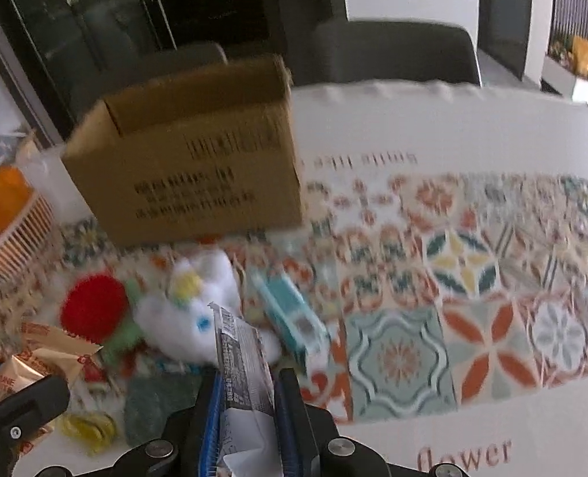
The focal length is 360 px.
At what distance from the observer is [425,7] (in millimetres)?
1182

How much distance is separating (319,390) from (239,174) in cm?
20.9

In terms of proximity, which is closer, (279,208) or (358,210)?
(279,208)

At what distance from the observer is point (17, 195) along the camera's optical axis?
15.08 inches

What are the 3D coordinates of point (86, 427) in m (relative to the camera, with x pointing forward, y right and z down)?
(0.238, -0.180, 0.163)

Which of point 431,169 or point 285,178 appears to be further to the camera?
point 431,169

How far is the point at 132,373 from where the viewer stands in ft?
0.977

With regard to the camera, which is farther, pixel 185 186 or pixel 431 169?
pixel 431 169

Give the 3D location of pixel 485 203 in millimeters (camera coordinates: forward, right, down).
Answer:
(404, 244, -52)

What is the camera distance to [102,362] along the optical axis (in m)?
0.292

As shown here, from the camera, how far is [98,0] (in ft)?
3.715

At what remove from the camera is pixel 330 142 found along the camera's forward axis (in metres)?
0.512

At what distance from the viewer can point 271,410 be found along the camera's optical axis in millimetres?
102

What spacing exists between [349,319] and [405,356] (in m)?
0.062

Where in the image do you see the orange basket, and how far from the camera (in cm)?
(6, 250), 37.4 cm

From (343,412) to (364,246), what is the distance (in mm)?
177

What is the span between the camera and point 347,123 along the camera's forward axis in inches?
21.49

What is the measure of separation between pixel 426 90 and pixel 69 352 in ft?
2.281
